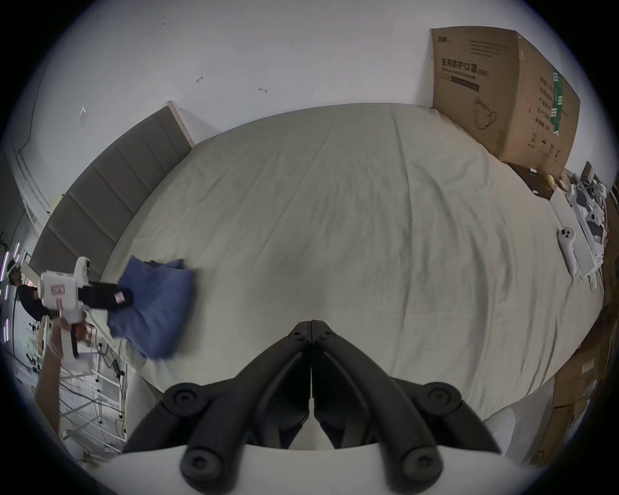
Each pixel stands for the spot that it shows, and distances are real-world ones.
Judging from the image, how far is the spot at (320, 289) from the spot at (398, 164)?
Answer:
333 millimetres
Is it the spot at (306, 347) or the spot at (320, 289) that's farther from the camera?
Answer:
The spot at (320, 289)
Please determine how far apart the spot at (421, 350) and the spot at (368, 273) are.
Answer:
122 millimetres
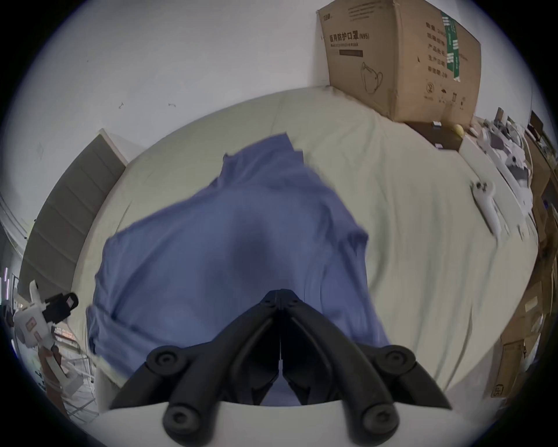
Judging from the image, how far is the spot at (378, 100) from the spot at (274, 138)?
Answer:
411 millimetres
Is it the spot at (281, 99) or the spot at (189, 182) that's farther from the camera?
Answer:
The spot at (281, 99)
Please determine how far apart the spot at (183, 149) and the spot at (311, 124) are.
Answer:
469 millimetres
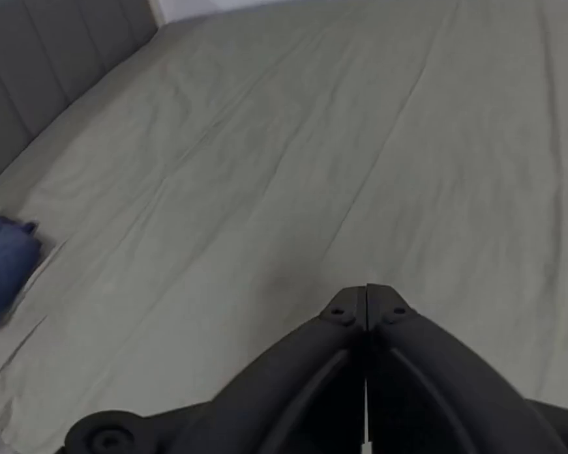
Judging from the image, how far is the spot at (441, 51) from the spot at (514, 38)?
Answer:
163 millimetres
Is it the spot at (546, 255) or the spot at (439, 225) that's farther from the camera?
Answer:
The spot at (439, 225)
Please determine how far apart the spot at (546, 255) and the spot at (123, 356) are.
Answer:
423 millimetres
